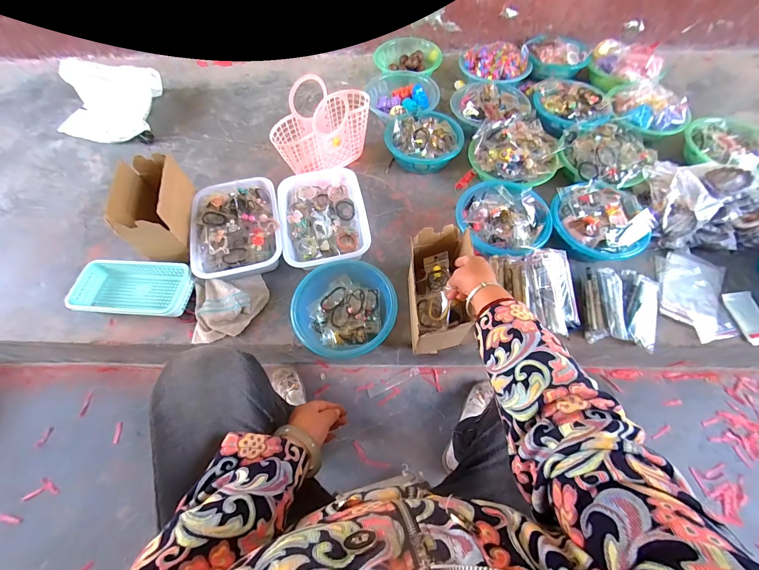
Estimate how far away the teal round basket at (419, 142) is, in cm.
97.2
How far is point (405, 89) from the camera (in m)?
1.039
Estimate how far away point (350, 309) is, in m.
0.680
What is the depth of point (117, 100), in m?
0.992
